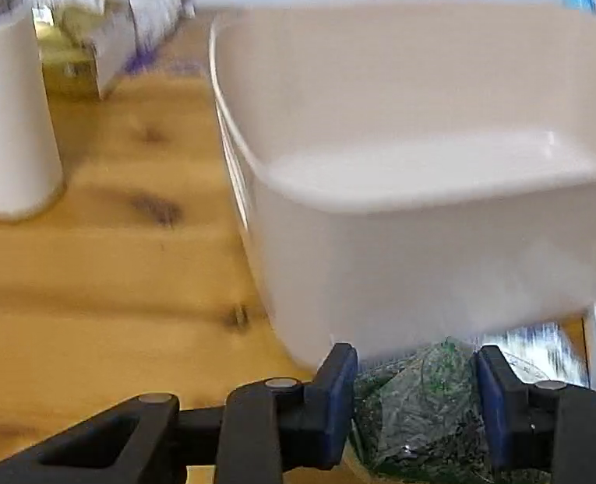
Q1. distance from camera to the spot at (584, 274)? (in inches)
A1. 10.4

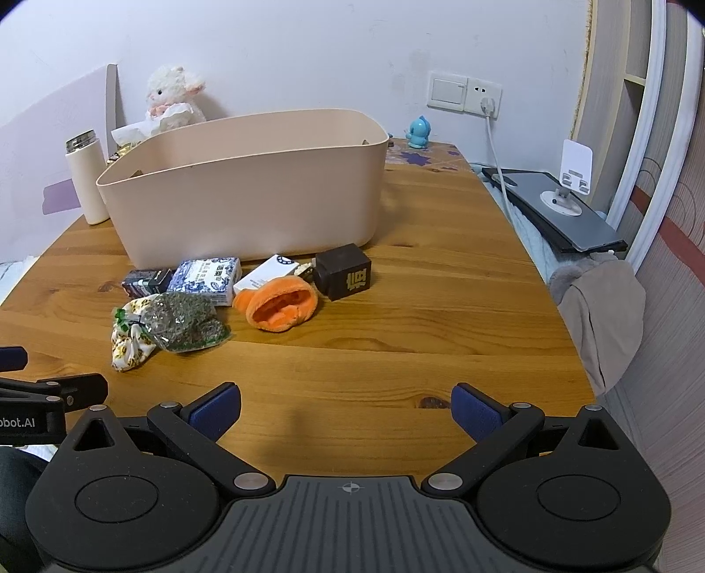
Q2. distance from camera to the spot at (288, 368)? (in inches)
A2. 9.4

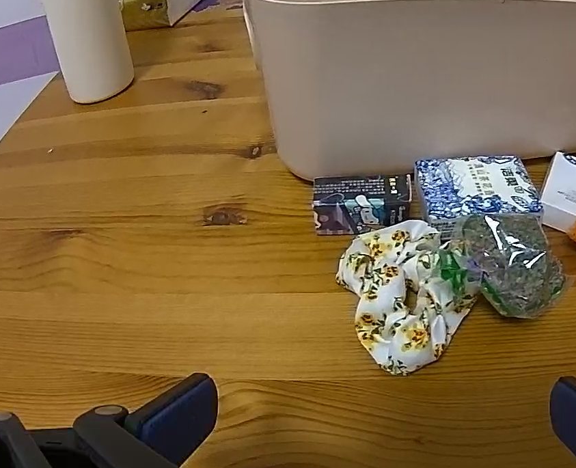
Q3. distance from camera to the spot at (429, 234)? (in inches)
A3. 9.4

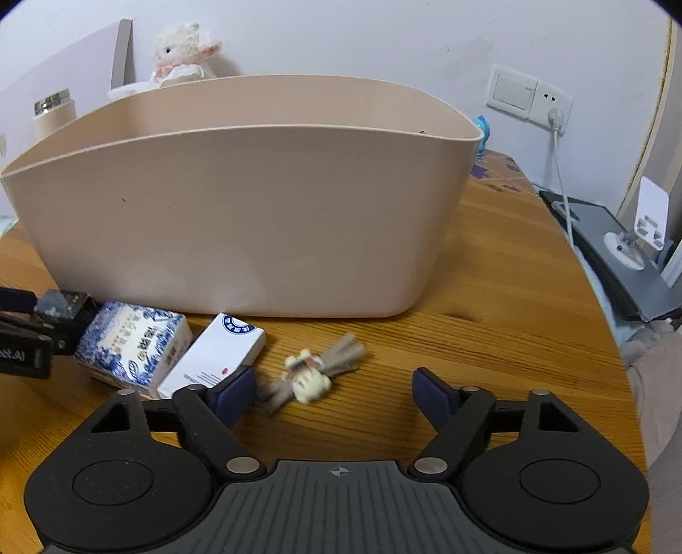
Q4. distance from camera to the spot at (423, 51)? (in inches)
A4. 16.7

